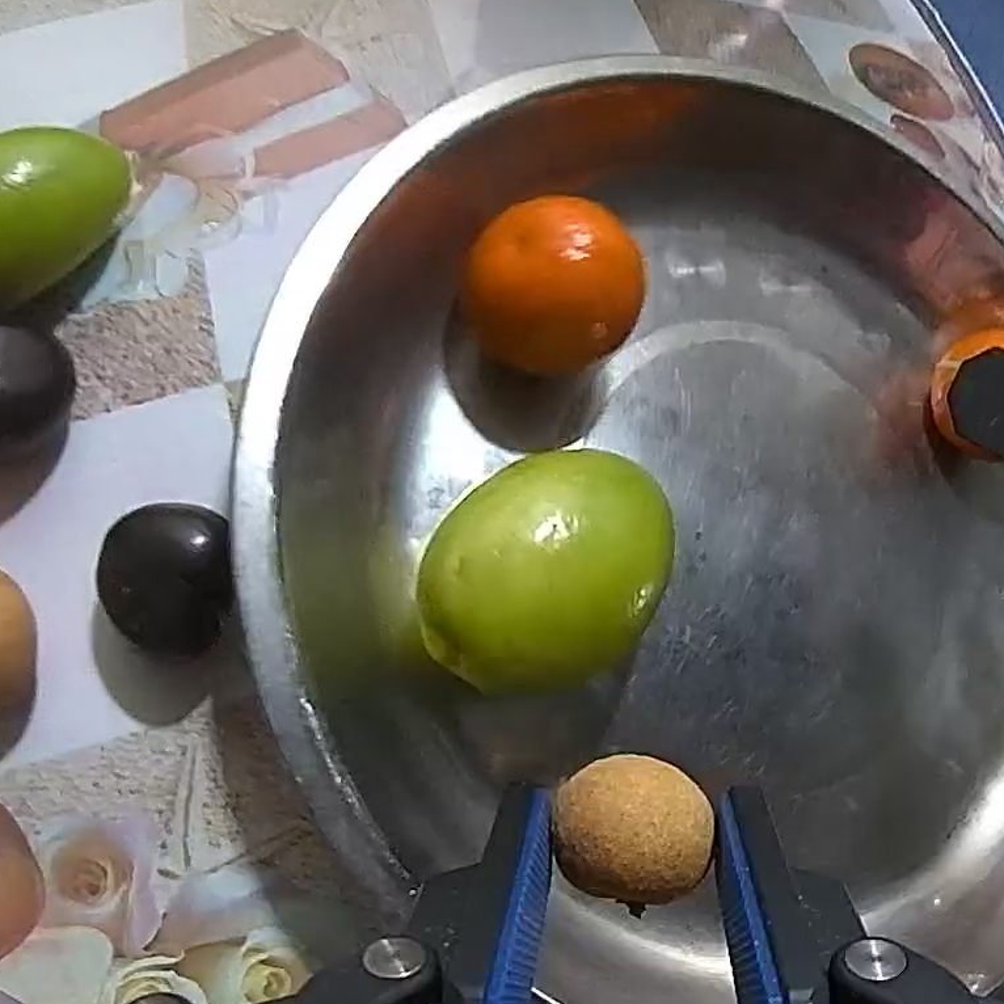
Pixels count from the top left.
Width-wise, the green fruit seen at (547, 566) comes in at 4 cm.
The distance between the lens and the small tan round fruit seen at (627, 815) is 11 cm.
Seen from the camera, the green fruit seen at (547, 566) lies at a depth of 13 cm.
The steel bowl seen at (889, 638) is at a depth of 20 cm.
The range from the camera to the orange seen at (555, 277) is 14 cm.
